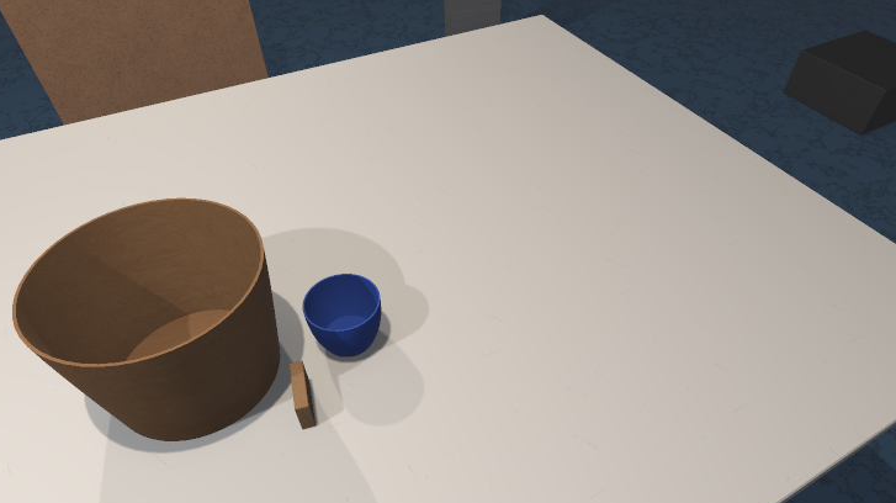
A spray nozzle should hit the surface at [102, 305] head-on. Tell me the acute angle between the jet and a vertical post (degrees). approx. 83°
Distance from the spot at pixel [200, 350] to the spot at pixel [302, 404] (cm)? approx. 13.4 cm
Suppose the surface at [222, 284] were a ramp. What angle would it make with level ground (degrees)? approx. 82°
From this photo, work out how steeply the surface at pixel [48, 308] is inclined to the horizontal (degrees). approx. 84°
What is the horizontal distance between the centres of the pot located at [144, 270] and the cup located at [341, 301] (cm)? approx. 18.7 cm
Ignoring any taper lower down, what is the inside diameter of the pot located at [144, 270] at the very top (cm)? approx. 23.3 cm
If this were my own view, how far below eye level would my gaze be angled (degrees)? approx. 44°
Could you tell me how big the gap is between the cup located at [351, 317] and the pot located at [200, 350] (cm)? approx. 3.2 cm
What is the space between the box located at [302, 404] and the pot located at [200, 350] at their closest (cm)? approx. 2.3 cm
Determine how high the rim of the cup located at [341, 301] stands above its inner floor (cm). approx. 6.6 cm
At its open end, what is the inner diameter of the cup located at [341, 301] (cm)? approx. 9.0 cm
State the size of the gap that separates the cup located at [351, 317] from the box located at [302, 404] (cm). approx. 3.4 cm
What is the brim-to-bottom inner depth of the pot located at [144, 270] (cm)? approx. 17.3 cm
